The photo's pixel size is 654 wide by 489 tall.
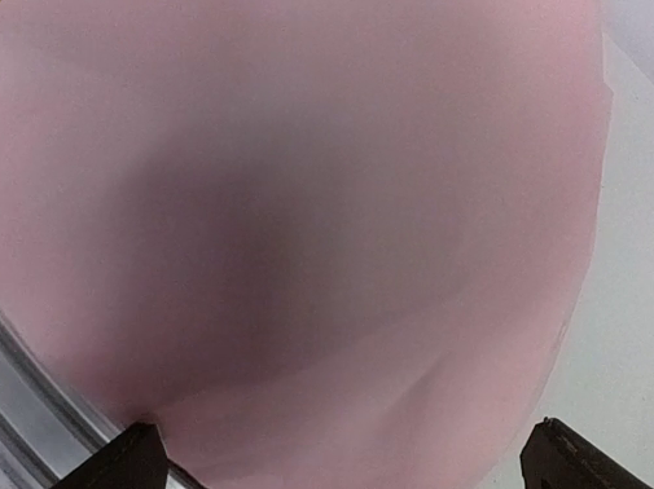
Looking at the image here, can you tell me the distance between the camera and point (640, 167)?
0.40m

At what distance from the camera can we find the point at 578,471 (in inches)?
2.88

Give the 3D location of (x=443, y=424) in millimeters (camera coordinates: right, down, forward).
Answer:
(65, 103, 233)

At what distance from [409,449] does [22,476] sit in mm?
196

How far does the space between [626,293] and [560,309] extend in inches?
3.77

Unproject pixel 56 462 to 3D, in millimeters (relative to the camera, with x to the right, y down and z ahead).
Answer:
(-121, 98, 159)

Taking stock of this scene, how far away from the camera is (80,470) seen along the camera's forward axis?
7.1 centimetres

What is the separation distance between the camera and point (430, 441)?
0.23m

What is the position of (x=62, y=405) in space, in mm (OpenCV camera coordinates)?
(-120, 74, 170)

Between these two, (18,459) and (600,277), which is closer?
(18,459)

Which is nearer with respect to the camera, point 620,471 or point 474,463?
point 620,471

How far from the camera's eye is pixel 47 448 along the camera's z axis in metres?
0.16

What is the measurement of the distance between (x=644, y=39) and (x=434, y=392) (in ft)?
2.12

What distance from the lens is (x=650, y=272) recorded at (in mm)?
343

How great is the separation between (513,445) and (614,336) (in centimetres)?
13.7

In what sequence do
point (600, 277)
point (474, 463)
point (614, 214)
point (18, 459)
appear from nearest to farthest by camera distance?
point (18, 459) → point (474, 463) → point (600, 277) → point (614, 214)

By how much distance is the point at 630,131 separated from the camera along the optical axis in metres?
0.42

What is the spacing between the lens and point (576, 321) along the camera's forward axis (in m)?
0.29

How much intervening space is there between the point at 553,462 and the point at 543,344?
21.1cm

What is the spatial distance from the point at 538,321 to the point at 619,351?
3.93 inches

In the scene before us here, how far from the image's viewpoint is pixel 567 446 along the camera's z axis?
0.08m

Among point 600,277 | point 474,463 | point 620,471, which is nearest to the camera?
point 620,471

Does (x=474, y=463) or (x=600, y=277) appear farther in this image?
(x=600, y=277)
